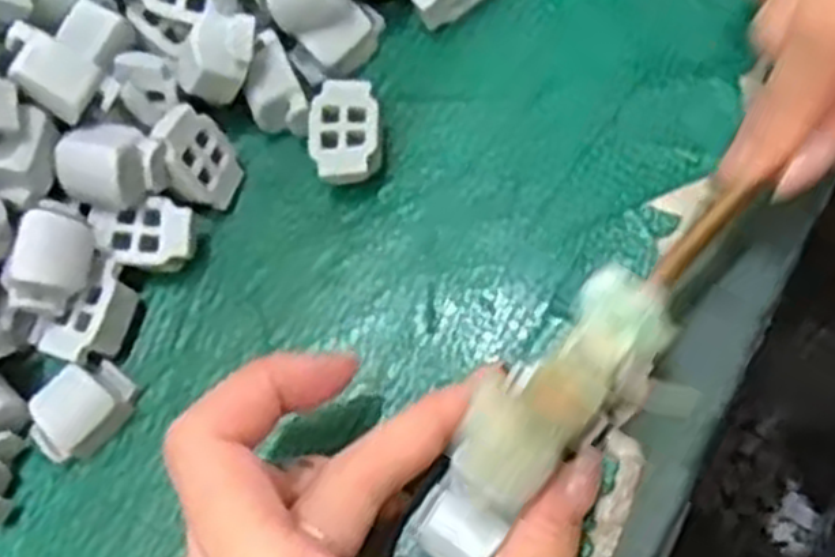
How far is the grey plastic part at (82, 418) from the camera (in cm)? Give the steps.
Endpoints: (37, 449), (121, 370)
Physical size ≈ 2.9 cm
Apparent size = √((121 - 37)² + (449 - 370)²) = 115 px
Focal length ≈ 1100 px
Distance from the camera = focal length × physical size / apparent size = 1100 × 2.9 / 115 = 27.7 cm
